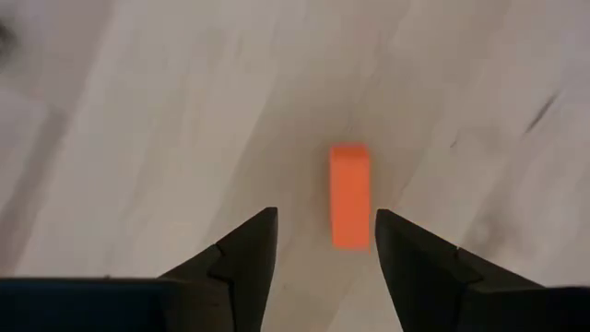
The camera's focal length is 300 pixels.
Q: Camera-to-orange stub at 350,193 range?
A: 16.5 cm
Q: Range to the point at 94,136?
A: 16.7 cm
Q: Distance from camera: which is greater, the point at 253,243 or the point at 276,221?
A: the point at 276,221
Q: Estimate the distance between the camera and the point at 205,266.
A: 6.3 cm
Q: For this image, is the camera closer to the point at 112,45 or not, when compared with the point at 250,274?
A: no
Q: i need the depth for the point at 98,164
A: 16.9 cm
